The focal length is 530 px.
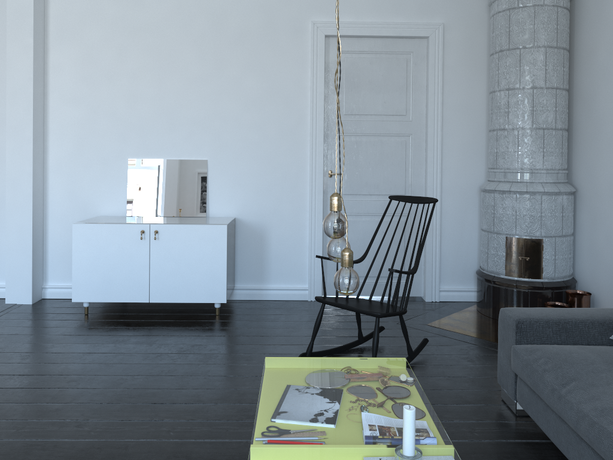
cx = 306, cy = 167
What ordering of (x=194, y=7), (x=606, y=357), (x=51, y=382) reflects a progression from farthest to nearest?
1. (x=194, y=7)
2. (x=51, y=382)
3. (x=606, y=357)

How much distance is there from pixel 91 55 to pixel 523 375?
413 cm

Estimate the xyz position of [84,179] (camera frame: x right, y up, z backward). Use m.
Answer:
(-1.96, -0.11, -4.65)

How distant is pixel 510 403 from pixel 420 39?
10.3ft

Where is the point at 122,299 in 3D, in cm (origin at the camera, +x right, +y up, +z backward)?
(-144, -103, -411)

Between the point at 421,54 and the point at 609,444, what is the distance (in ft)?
11.7

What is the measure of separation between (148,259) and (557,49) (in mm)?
3569

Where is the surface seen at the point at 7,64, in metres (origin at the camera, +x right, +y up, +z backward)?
(-2.51, 0.86, -4.43)

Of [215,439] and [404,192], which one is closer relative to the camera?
[215,439]

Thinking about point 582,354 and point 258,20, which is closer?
point 582,354

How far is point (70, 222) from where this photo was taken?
4656mm

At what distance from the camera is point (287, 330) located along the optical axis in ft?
12.6

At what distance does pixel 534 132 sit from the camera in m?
4.07

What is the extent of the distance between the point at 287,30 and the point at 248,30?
0.34 metres

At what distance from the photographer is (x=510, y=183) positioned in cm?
414

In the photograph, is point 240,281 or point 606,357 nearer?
point 606,357

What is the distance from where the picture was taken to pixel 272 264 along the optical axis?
15.4 feet

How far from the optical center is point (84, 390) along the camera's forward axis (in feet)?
9.25

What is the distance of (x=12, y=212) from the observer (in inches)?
175

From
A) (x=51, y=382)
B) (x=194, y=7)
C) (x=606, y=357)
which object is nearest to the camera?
(x=606, y=357)

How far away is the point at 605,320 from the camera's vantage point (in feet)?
8.45

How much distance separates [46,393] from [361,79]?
11.0 feet

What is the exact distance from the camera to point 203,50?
466 centimetres
